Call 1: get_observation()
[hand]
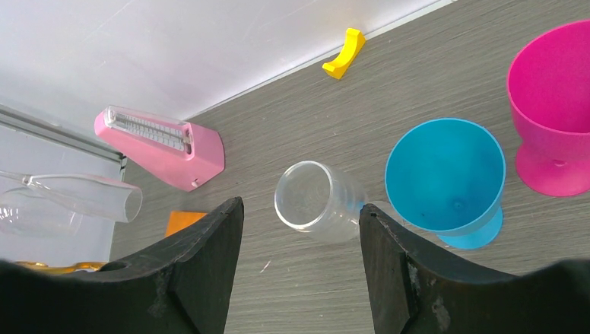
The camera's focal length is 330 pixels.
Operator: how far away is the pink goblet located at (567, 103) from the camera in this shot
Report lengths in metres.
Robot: About 0.267 meters
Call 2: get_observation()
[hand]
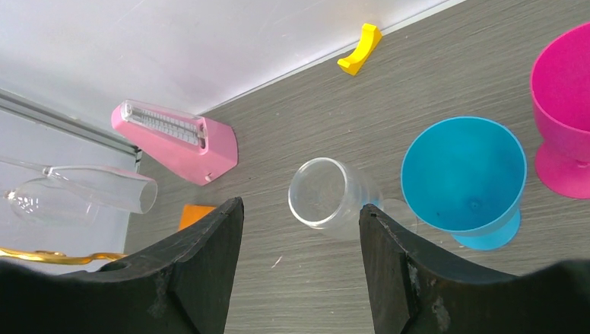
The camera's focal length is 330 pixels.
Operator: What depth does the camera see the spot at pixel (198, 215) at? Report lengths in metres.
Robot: About 0.593 meters
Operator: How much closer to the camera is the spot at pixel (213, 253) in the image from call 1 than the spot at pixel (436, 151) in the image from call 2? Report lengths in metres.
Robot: 0.163 meters
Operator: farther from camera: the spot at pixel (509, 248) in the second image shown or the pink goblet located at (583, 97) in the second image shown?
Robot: The spot at pixel (509, 248) in the second image shown
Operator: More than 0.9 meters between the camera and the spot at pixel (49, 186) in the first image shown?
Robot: No
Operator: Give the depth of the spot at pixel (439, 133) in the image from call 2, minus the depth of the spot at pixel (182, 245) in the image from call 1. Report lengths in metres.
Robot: 0.160 meters
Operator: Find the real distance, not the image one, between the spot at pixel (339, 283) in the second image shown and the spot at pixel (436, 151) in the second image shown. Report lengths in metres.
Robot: About 0.235 meters
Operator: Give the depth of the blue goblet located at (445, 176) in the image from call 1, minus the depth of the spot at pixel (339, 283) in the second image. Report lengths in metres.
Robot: -0.119 meters
